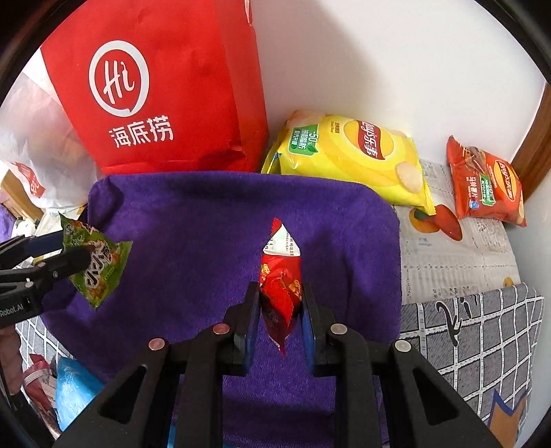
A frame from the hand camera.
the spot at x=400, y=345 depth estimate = 0.061 meters
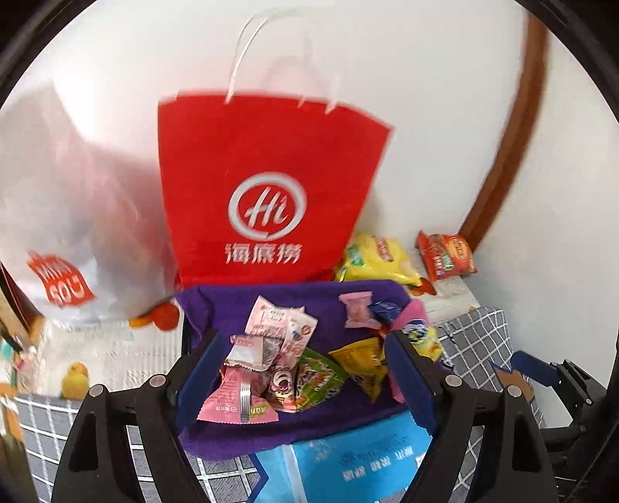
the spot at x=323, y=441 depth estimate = 0.176 meters
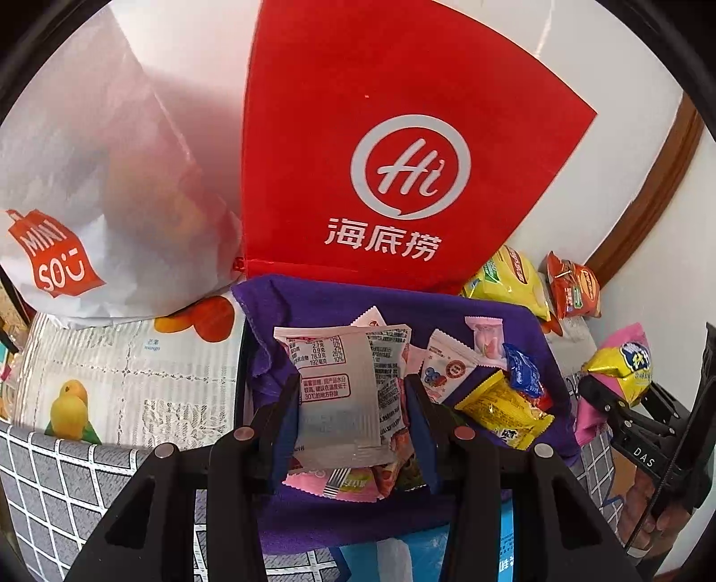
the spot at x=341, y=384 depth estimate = 0.103 meters
